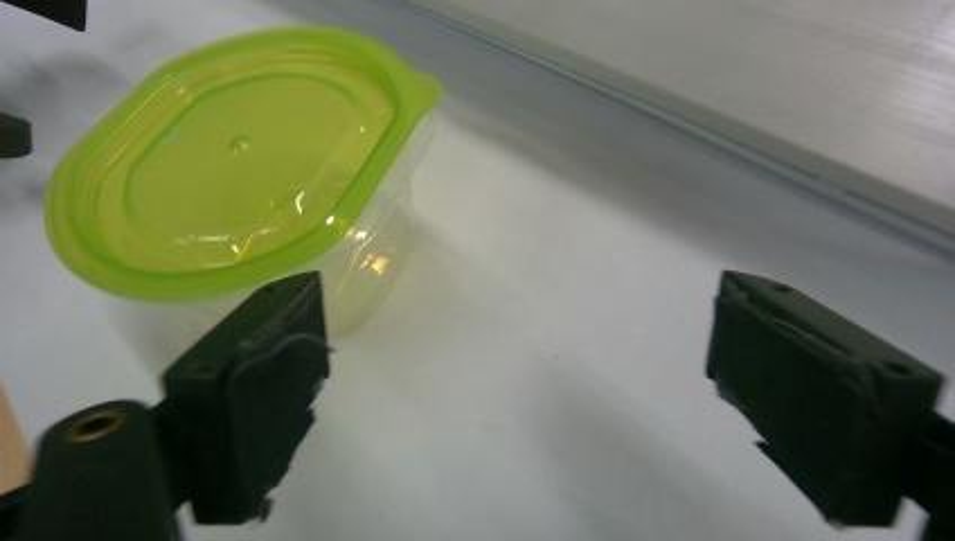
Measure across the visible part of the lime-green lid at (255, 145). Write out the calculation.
True size ≈ 10.2 cm
Endpoints: (103, 288), (370, 39)
Size in the image = √((370 - 103)² + (288 - 39)²) = 365 px
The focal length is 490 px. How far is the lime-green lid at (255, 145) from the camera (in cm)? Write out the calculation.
Distance from the camera = focal length · true size / size in the image = 490 · 10.2 / 365 = 13.7 cm
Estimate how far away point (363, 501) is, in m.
0.14
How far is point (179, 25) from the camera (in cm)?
30.2
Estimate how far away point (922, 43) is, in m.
0.18
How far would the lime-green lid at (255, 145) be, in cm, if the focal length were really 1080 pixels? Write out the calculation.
Distance from the camera = focal length · true size / size in the image = 1080 · 10.2 / 365 = 30.2 cm
